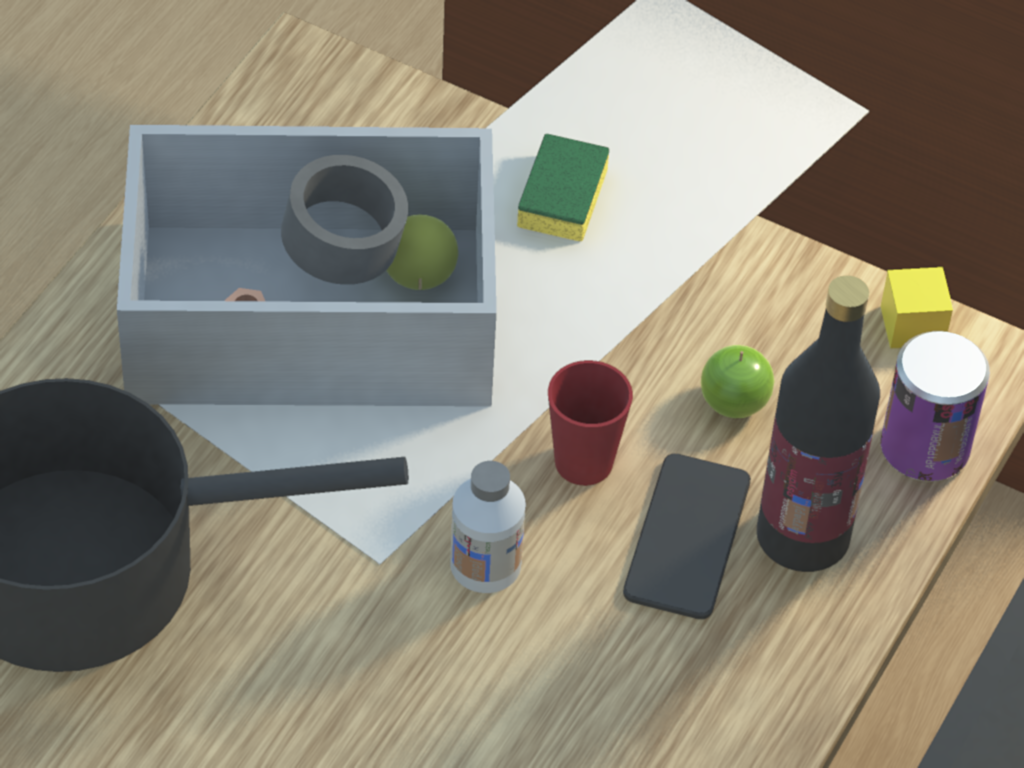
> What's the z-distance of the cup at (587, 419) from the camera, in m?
2.59 m
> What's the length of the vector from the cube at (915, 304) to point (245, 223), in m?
0.57 m
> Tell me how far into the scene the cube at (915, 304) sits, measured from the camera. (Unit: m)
2.66 m
